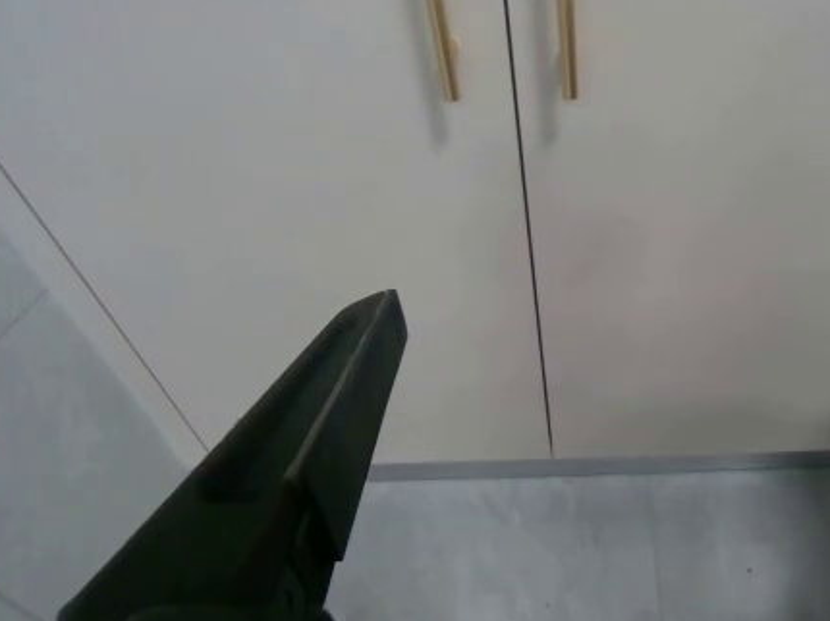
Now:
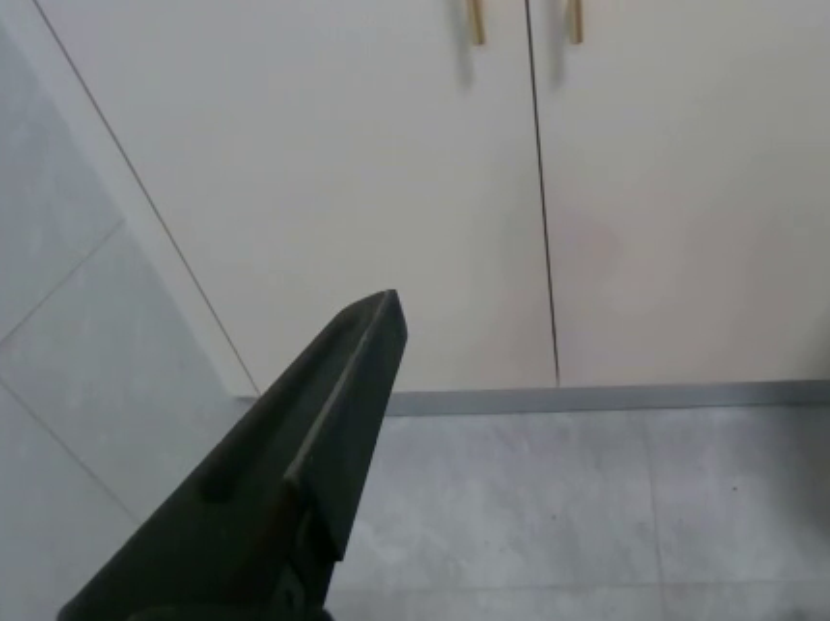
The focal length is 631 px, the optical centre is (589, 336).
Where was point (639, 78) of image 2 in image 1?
[646, 133]
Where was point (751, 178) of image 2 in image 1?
[775, 243]
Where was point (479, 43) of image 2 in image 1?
[453, 99]
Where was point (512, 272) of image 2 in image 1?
[498, 343]
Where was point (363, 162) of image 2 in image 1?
[322, 228]
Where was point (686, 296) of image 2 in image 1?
[696, 366]
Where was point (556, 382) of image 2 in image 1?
[550, 452]
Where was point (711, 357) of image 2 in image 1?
[723, 427]
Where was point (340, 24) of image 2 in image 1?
[285, 74]
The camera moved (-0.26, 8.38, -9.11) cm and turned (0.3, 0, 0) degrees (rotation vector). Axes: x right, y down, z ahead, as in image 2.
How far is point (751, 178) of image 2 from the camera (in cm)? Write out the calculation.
In image 1: (775, 243)
Lens distortion: small
Without the rotation = (775, 243) rotated by (-0.3, 0, 0) degrees = (775, 246)
Shift in y = 246 - 178 = 68 px
Pixels from centre = 246 - 336 = -90 px
Depth = (focal length * move down - pixels from centre * move ahead) / shift = (631 * 8.38 - (-90) * (-9.11)) / 68 = (5287.78 - 819.9) / 68 = 4467.88 / 68 = 65.7 cm
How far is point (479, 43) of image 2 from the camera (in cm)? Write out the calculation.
In image 1: (453, 99)
Lens distortion: small
Without the rotation = (453, 99) rotated by (-0.3, 0, 0) degrees = (453, 103)
Shift in y = 103 - 43 = 60 px
Pixels from centre = 103 - 336 = -233 px
Depth = (focal length * move down - pixels from centre * move ahead) / shift = (631 * 8.38 - (-233) * (-9.11)) / 60 = (5287.78 - 2122.63) / 60 = 3165.15 / 60 = 52.8 cm
